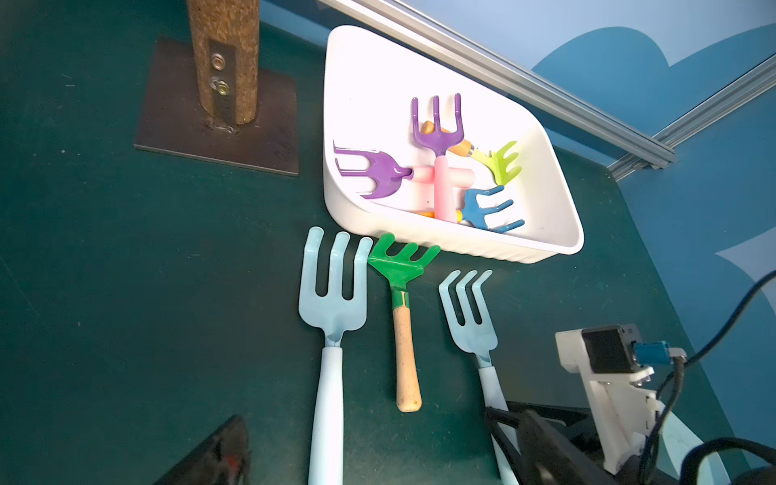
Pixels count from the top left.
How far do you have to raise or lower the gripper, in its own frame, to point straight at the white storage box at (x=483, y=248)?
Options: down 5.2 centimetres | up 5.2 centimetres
down 5.2 centimetres
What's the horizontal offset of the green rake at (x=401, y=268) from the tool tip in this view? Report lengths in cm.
right 1.9 centimetres
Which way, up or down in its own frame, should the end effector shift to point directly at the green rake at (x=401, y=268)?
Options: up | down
down
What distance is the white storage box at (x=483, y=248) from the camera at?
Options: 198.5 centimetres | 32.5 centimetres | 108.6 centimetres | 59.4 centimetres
32.5 centimetres
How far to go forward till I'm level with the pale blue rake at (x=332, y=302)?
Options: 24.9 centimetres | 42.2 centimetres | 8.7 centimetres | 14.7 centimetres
14.7 centimetres
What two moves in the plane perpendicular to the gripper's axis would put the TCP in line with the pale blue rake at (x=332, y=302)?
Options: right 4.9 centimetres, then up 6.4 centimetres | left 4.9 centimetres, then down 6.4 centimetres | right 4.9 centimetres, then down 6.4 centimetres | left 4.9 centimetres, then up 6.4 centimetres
left 4.9 centimetres, then down 6.4 centimetres
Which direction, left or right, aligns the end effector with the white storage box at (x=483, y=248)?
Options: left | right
right
